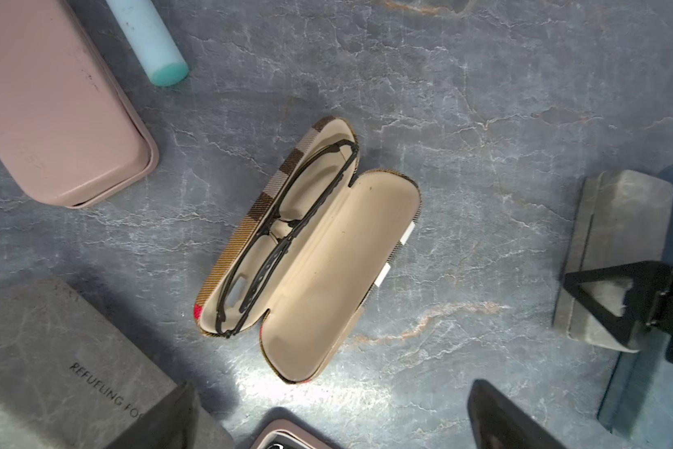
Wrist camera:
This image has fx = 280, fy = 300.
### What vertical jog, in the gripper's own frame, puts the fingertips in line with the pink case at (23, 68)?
Up by 99 millimetres.

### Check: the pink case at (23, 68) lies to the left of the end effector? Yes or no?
Yes.

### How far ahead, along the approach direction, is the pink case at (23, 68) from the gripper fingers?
113 millimetres.

